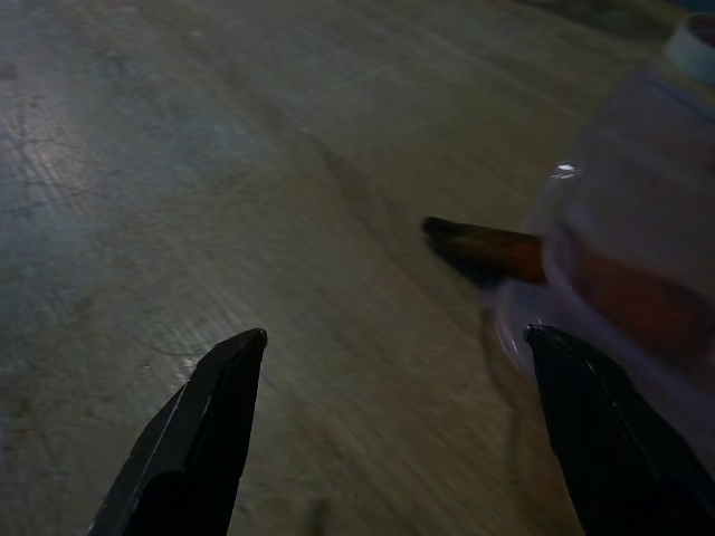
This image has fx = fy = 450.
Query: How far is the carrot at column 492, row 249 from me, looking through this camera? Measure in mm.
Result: 198
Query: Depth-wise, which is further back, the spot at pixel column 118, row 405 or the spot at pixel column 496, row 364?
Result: spot at pixel column 496, row 364
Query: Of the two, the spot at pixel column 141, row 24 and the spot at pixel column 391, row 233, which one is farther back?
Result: spot at pixel column 141, row 24
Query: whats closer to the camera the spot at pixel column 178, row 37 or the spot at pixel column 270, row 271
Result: spot at pixel column 270, row 271
